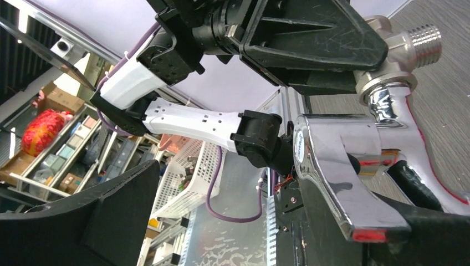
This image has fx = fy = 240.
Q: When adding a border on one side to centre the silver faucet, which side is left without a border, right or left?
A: left
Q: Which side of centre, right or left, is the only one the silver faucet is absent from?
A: left
